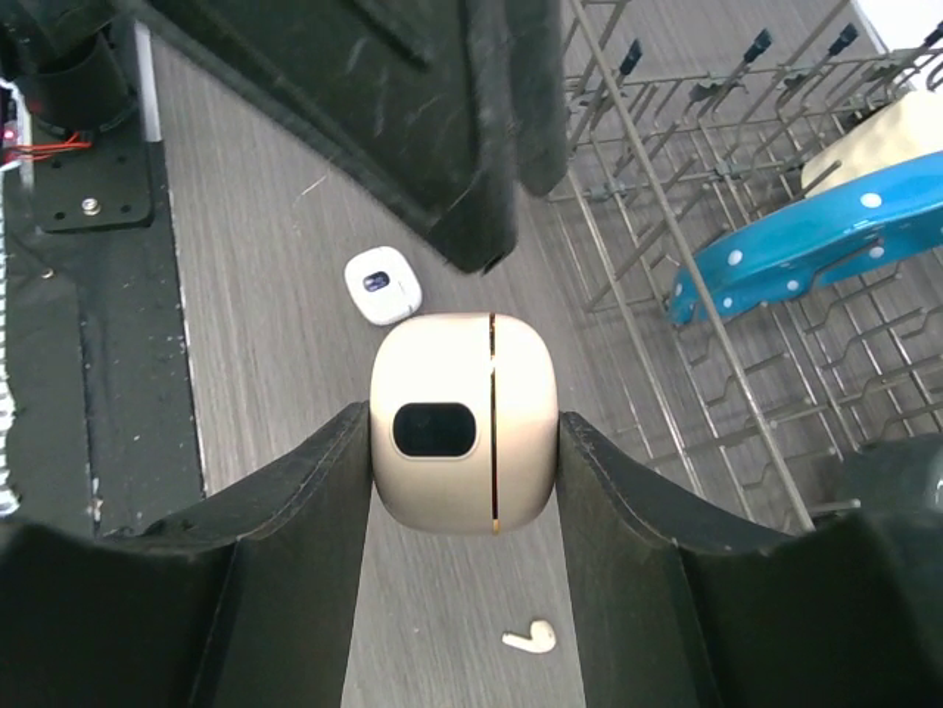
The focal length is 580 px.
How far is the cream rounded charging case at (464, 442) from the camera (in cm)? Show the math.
Physical span ≈ 5.2 cm
Opposite edges: (464, 314), (464, 533)
Apparent span = 533 − 314 = 219 px
Depth = focal length × physical span / apparent span = 580 × 5.2 / 219 = 13.8 cm
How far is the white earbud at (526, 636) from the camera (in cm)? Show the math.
Physical span ≈ 3.1 cm
Opposite edges: (503, 636), (554, 636)
Apparent span = 554 − 503 = 51 px
Depth = focal length × physical span / apparent span = 580 × 3.1 / 51 = 35.3 cm
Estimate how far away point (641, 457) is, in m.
0.407
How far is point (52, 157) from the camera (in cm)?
39.0
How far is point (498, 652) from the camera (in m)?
0.351
